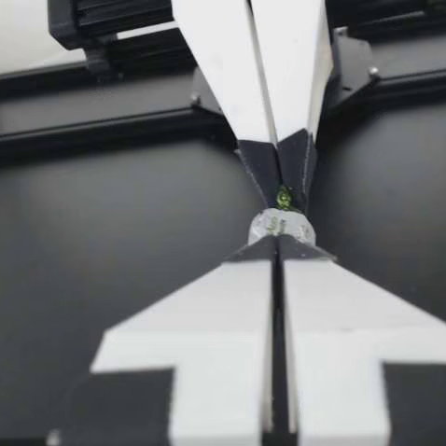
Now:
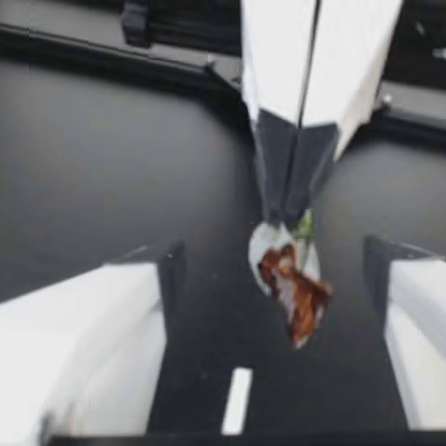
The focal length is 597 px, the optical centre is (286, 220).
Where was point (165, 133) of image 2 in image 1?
[173, 182]
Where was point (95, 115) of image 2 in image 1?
[104, 189]
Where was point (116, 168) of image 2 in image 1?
[136, 232]
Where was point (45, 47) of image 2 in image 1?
[42, 142]
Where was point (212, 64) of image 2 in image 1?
[198, 102]
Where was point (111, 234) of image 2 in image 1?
[147, 297]
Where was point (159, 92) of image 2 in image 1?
[157, 146]
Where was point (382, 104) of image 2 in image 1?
[370, 77]
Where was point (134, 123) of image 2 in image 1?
[142, 183]
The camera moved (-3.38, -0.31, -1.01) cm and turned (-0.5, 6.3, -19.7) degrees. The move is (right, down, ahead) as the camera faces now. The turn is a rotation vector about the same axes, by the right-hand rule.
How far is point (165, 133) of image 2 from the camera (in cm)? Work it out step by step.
In image 1: (173, 182)
Lens distortion: small
Corrected for the turn = (173, 182) rotated by (0.5, -6.3, 19.7) degrees = (126, 128)
Parallax in x = 126 − 165 = -39 px
Pixels from centre = 126 − 286 = -160 px
Depth = (focal length × move right − pixels from centre × move ahead) / parallax = (597 × (-3.38) − (-160) × (-1.01)) / (-39) = (-2017.86 − 161.6) / (-39) = -2179.46 / (-39) = 55.9 cm
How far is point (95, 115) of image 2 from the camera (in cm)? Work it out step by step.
In image 1: (104, 189)
Lens distortion: small
Corrected for the turn = (104, 189) rotated by (0.5, -6.3, 19.7) degrees = (54, 109)
Parallax in x = 54 − 95 = -41 px
Pixels from centre = 54 − 286 = -232 px
Depth = (focal length × move right − pixels from centre × move ahead) / parallax = (597 × (-3.38) − (-232) × (-1.01)) / (-41) = (-2017.86 − 234.32) / (-41) = -2252.18 / (-41) = 54.9 cm
